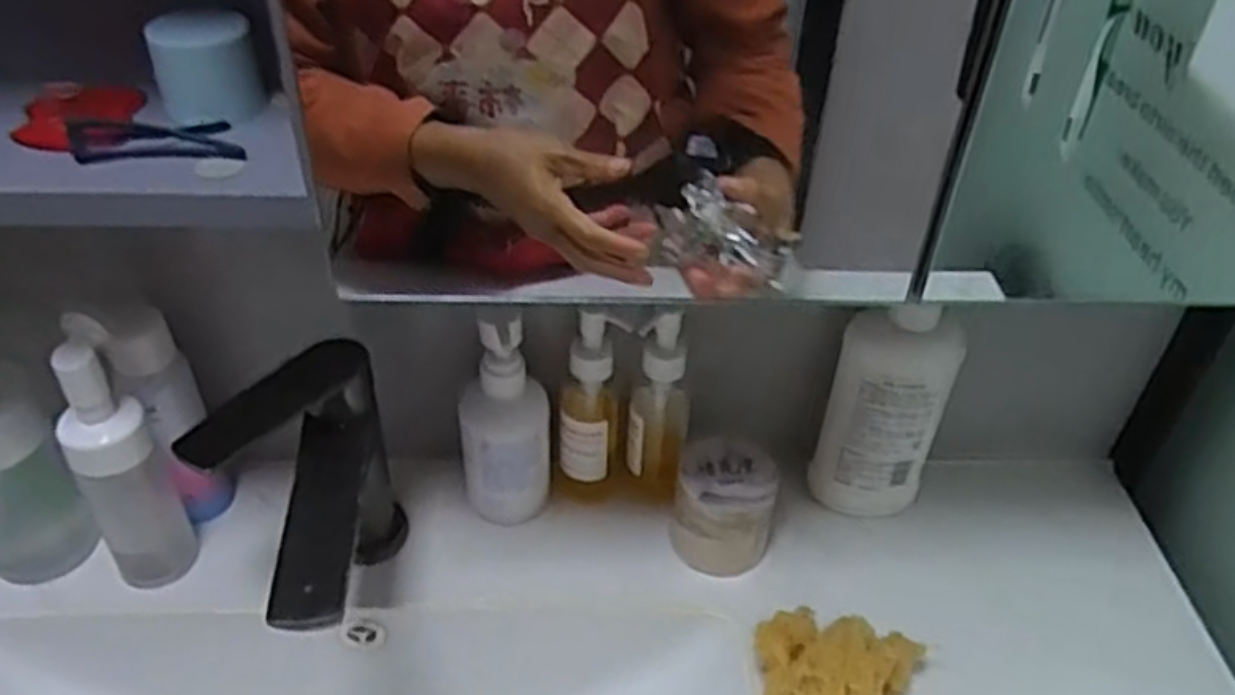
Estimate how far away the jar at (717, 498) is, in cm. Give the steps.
Endpoints: (724, 436), (724, 577)
Actual span ≈ 9.4 cm
Span in the image = 577 − 436 = 141 px
Focal length ≈ 960 px
Distance = focal length × actual span ÷ span in the image = 960 × 9.4 ÷ 141 = 64.0 cm
